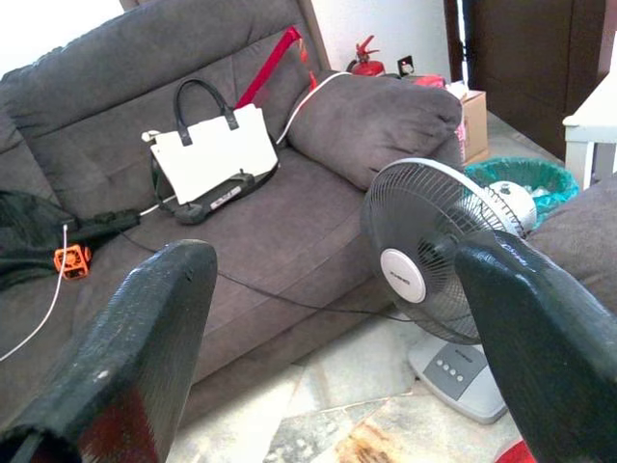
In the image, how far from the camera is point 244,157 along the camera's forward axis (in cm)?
100.1

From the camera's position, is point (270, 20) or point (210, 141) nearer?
point (210, 141)

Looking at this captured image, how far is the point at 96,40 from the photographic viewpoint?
105.9 cm

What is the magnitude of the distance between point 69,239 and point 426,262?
2.793 feet

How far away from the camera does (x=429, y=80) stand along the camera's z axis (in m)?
1.09

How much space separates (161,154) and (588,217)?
886 millimetres

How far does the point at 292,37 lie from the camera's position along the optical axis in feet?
3.49

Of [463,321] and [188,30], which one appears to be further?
[188,30]

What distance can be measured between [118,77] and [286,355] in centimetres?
86.3

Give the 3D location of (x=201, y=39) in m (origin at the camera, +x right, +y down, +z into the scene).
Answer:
(-0.299, -0.537, 1.090)

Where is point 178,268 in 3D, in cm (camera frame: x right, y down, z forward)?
(-2.6, 0.7, 7.8)

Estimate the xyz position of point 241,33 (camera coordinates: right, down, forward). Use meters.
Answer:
(-0.191, -0.568, 1.120)

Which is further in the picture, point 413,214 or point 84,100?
point 84,100

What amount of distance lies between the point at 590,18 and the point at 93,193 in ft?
4.76

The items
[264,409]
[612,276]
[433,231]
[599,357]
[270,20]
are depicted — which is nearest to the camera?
[599,357]

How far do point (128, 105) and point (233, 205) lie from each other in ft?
1.54

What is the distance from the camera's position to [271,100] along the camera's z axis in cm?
111.9

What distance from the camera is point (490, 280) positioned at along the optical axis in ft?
0.27

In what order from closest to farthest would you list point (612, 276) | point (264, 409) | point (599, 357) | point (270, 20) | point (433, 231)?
1. point (599, 357)
2. point (612, 276)
3. point (433, 231)
4. point (264, 409)
5. point (270, 20)

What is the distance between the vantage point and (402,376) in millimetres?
929

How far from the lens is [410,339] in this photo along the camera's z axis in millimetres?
1001

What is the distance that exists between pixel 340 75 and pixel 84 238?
81.6cm

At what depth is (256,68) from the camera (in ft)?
3.67
